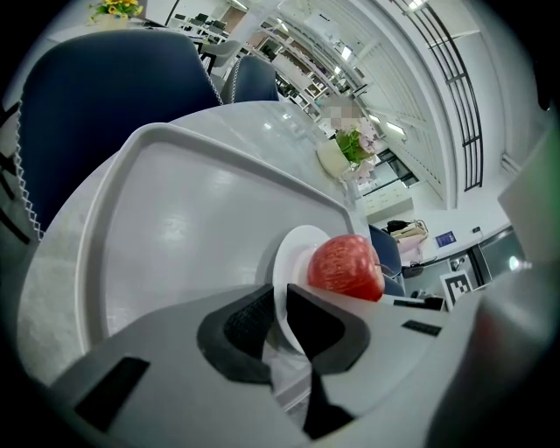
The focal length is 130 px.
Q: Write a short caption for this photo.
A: Gripper reaching for a red apple
Q: the depth at the spot at pixel column 380, row 192 in m?
A: Depth: 3.588m.
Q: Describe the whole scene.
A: A grey two-fingered gripper is at a red apple by a white plate and a pale tray on a round table. Dark blue chairs and a pot of flowers are nearby. Behind them is a large bright indoor space with a white ceiling and strip lights.
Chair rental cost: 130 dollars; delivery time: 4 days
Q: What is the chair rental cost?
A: 130 dollars
Q: Compare the depth of the spot at pixel column 353, row 194 and the apple at pixel column 346, row 268. Which is farther?
A: The spot at pixel column 353, row 194 is further.
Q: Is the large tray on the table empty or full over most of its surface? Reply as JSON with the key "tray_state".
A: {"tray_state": "empty"}
